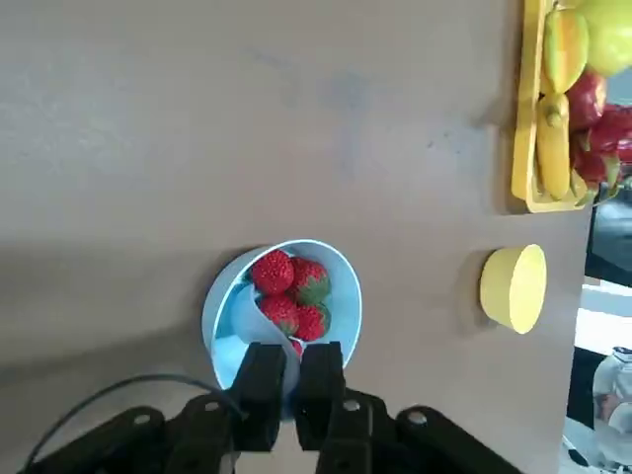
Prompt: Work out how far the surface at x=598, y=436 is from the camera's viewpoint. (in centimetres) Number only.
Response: 120.3

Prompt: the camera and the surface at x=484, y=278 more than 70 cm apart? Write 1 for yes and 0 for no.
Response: 0

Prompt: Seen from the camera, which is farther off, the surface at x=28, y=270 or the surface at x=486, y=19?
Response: surface at x=486, y=19

